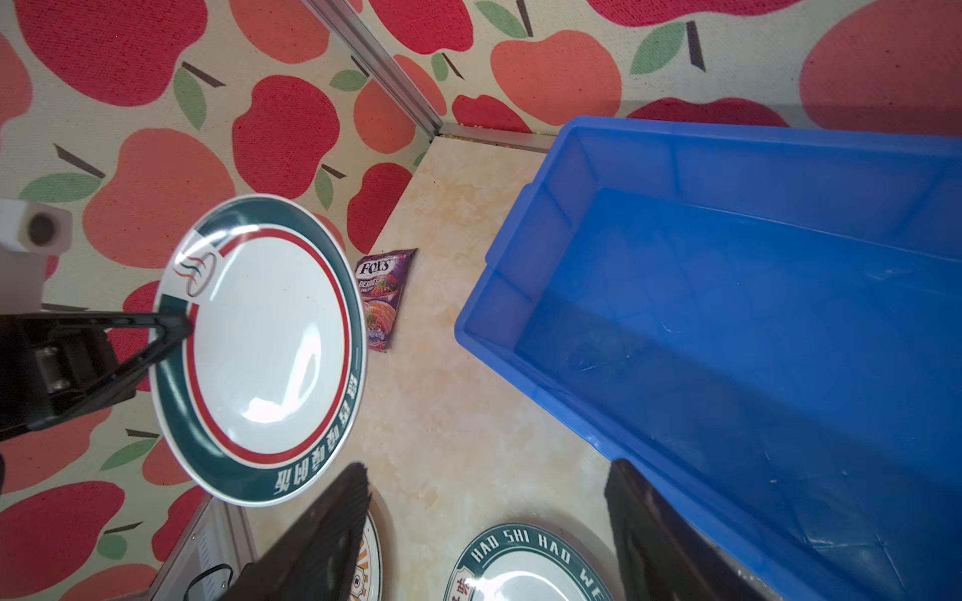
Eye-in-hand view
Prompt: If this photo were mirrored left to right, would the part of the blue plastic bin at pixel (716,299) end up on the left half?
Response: yes

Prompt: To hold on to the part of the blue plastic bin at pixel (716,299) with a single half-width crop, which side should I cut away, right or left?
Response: left

